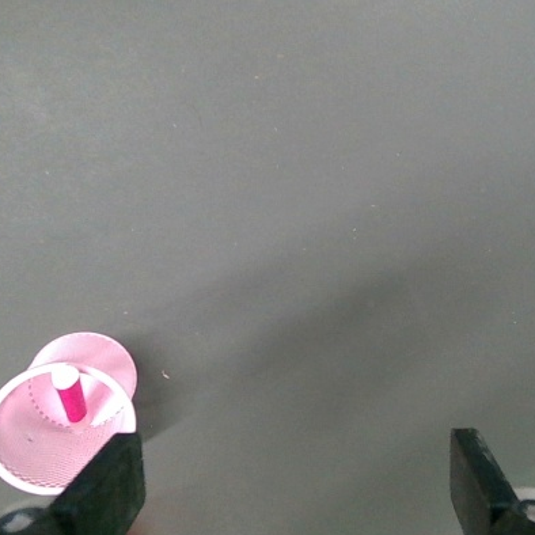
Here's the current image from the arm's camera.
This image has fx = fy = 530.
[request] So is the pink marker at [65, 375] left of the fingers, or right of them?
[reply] left
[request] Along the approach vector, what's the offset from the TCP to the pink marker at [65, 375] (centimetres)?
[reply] 15.7
